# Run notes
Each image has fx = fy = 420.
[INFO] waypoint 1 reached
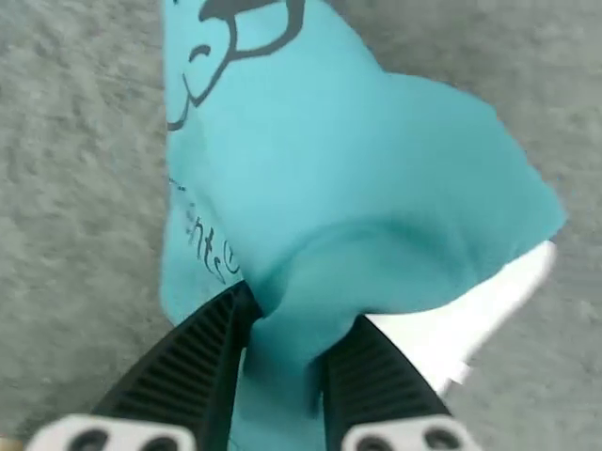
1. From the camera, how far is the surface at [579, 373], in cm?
36.0 centimeters from the camera.
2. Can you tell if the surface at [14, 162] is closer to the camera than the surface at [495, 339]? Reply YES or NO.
YES
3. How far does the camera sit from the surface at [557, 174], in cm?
It's roughly 31.5 centimeters from the lens.
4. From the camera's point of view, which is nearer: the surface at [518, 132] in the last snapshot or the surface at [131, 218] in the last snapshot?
Closer: the surface at [131, 218] in the last snapshot
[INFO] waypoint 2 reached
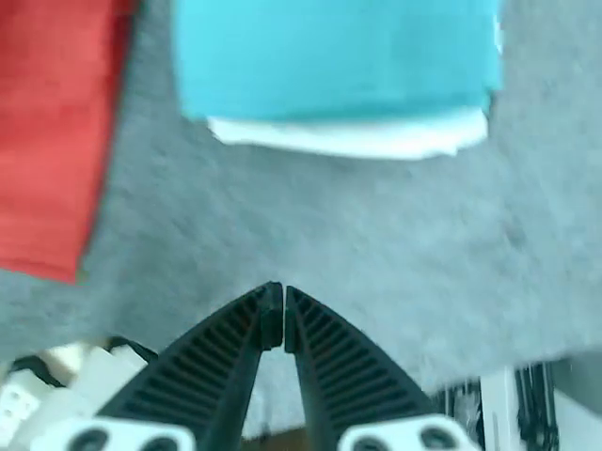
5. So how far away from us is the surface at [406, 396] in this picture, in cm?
Estimated at 8.6 centimeters.
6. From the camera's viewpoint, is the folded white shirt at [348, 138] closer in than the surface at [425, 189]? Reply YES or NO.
YES
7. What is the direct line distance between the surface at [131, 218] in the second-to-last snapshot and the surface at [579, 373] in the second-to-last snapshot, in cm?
Around 37.5 centimeters.
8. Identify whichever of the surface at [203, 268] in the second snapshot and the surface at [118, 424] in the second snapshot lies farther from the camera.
The surface at [203, 268] in the second snapshot is the more distant one.
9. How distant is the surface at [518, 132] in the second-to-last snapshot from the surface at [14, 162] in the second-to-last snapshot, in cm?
Best guess: 31.7 centimeters.
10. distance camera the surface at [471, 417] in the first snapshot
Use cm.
Approximately 34.2 centimeters.
